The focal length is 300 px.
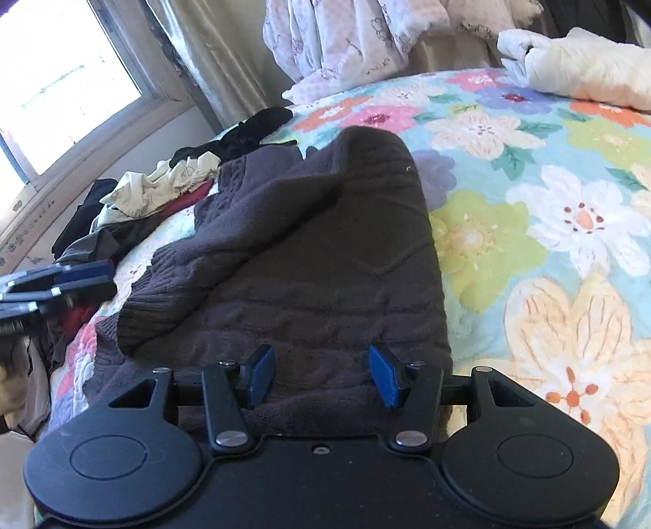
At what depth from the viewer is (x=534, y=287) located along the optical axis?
0.559 feet

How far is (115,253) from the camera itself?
51.1 cm

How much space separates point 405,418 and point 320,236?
193 millimetres

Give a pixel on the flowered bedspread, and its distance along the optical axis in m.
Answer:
(570, 228), 0.183 m

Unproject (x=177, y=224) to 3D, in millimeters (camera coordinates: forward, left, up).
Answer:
(505, 261, 108)

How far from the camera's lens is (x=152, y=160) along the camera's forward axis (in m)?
1.09

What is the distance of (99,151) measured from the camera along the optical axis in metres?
0.90

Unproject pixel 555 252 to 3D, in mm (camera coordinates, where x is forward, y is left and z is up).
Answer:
(178, -179, 23)

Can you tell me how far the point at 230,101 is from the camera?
1104 mm

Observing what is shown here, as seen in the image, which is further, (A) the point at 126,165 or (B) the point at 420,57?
(A) the point at 126,165

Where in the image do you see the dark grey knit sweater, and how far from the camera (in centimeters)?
(310, 252), 23.2 centimeters

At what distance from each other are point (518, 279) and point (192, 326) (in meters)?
0.24

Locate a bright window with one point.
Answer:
(60, 85)

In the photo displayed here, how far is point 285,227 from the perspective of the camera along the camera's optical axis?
0.794ft

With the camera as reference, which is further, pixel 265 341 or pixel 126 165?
pixel 126 165

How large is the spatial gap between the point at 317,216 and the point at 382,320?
117 mm

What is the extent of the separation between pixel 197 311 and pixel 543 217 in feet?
0.98

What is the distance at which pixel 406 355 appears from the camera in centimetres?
16.1

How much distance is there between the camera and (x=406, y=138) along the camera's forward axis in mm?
374
